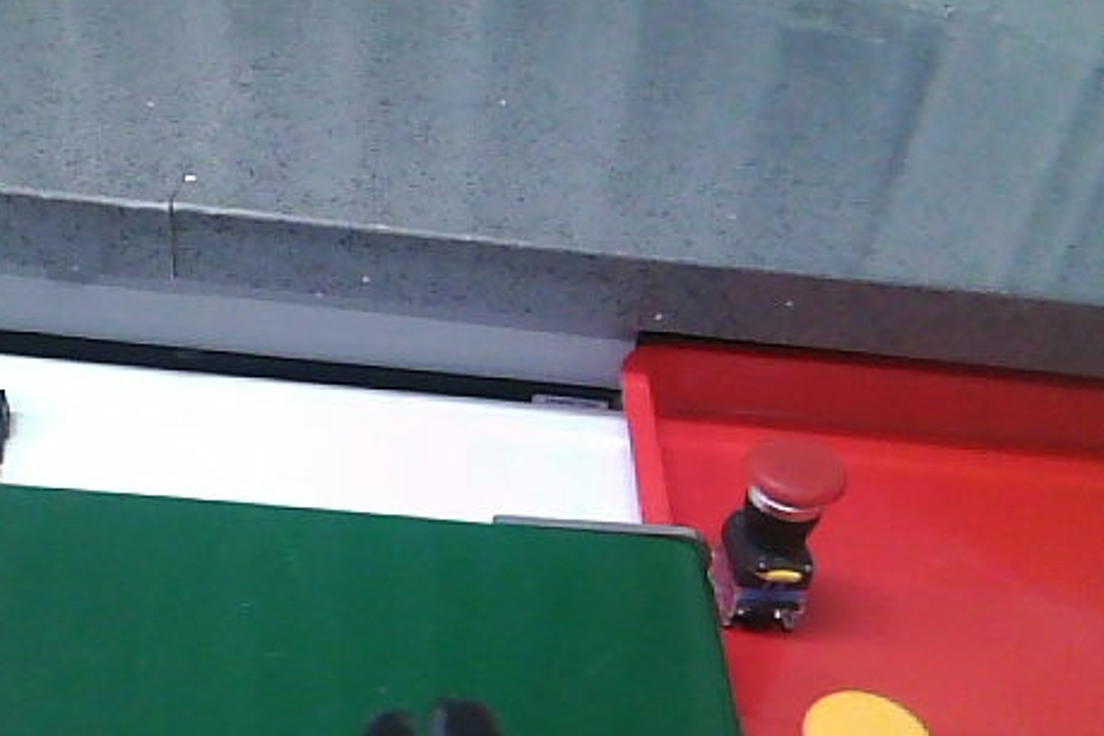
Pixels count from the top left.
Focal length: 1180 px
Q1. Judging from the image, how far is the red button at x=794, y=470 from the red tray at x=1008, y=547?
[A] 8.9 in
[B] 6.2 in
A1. B

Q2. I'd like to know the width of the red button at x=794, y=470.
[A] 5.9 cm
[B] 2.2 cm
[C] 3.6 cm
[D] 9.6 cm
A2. C

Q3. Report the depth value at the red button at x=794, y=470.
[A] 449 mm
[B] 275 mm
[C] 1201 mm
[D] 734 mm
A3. A

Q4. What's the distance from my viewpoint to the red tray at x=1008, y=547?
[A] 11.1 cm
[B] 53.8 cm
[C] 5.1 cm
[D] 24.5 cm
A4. B

